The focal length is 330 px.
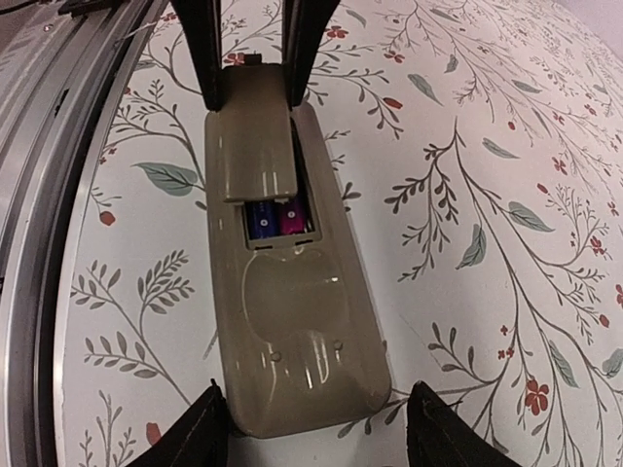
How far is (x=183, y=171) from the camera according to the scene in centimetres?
13.6

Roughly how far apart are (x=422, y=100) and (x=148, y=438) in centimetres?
21.0

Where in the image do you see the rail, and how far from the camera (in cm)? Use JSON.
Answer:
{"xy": [39, 146], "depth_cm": 13.7}

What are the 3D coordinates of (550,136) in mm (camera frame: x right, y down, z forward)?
(166, -66, 185)

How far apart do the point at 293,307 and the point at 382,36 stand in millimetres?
211

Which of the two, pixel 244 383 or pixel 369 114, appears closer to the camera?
pixel 244 383

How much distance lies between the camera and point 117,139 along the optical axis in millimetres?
142

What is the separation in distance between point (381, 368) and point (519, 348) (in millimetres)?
71

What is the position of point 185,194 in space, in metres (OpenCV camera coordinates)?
(-0.053, -0.015, 0.131)

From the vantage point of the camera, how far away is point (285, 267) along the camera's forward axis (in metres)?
0.099

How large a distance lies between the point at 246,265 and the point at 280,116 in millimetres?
50

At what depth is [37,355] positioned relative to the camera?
99mm

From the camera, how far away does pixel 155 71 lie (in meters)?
0.169

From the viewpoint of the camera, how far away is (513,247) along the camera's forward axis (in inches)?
5.40

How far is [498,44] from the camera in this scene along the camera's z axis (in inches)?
9.63

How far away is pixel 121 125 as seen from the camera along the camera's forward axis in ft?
0.479

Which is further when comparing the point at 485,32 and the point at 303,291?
the point at 485,32

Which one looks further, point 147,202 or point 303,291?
point 147,202
